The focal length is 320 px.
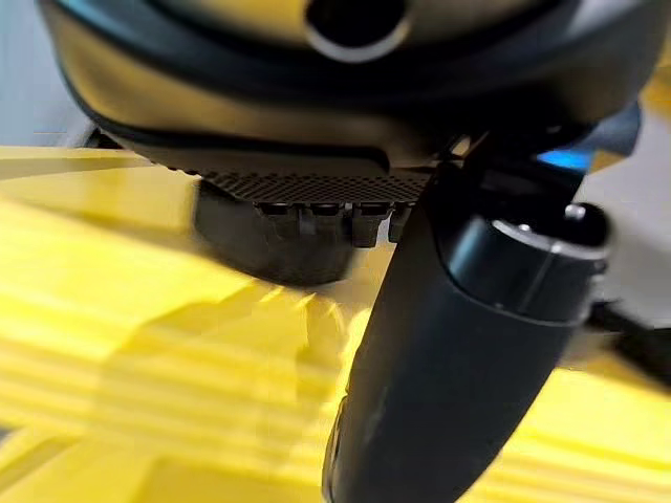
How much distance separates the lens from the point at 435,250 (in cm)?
6.2

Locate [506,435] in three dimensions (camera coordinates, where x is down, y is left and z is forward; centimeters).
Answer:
(3.9, -3.6, 7.4)

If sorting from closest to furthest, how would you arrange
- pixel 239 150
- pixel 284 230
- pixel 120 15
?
pixel 120 15 → pixel 239 150 → pixel 284 230

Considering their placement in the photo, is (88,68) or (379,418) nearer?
(88,68)

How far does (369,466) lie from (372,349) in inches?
1.33

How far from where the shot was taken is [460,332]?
6.3 cm

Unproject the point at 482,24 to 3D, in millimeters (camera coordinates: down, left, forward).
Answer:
(-31, -17, 41)

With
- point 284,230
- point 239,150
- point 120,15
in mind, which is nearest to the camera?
point 120,15

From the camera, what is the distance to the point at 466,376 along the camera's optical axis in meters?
0.07

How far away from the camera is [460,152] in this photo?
0.06 metres

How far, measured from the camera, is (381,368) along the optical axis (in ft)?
0.25

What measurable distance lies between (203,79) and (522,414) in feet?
0.29

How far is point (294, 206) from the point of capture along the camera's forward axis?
0.408 feet

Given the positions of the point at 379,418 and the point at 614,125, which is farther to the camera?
the point at 379,418

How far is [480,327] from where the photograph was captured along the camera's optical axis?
0.202 feet

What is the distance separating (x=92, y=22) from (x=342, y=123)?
3.5cm

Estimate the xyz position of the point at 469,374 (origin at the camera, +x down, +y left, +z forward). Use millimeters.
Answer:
(23, -25, 67)

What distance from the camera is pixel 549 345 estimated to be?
62 millimetres

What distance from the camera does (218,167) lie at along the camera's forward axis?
68 millimetres

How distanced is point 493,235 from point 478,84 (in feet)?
0.08

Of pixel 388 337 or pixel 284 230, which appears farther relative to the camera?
pixel 284 230

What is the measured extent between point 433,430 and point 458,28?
0.08 metres

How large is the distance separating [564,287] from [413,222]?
3.0 centimetres
